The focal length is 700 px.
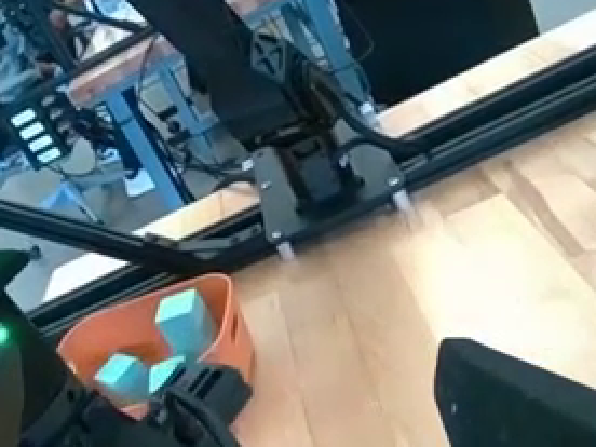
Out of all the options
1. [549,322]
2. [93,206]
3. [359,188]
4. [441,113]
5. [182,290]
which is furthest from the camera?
[93,206]

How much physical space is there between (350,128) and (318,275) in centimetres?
13.8

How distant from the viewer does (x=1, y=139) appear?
1.911m

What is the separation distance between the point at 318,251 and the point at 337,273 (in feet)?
0.133

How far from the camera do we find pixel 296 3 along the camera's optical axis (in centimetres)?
183.4

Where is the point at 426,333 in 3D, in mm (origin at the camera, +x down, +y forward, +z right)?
(72, 470, 80)

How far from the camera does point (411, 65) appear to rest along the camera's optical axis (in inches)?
101.97

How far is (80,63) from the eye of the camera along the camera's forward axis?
190.5cm

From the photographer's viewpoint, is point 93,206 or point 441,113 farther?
point 93,206

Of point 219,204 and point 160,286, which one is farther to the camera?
point 219,204

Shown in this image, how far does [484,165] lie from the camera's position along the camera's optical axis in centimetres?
61.1

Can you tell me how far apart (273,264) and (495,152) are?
0.677ft

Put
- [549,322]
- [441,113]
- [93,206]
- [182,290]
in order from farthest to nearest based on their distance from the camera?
[93,206]
[441,113]
[182,290]
[549,322]

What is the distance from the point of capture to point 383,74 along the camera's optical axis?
2658 millimetres

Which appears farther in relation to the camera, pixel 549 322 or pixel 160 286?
pixel 160 286

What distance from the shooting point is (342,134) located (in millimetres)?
629

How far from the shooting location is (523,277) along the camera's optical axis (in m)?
0.480

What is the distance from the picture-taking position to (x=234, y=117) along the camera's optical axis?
1.895ft

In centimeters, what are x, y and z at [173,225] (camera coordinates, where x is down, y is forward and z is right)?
(0.2, 75.7, -13.7)

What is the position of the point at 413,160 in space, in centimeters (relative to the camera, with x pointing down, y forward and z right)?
(-5.4, 63.6, 9.6)

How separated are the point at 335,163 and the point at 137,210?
2379 millimetres

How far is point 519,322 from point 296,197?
9.46 inches

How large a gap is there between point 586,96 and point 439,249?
18.9 centimetres
